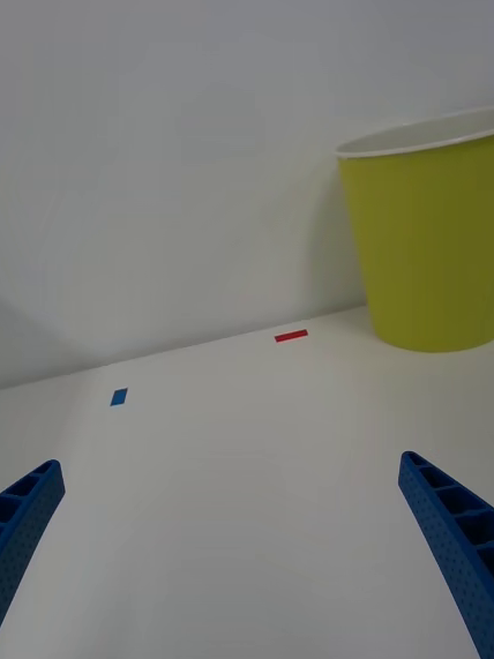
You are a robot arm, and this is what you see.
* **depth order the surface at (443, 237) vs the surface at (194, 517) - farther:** surface at (443, 237)
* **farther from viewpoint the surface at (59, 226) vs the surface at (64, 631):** surface at (59, 226)
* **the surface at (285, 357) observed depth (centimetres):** 57.9
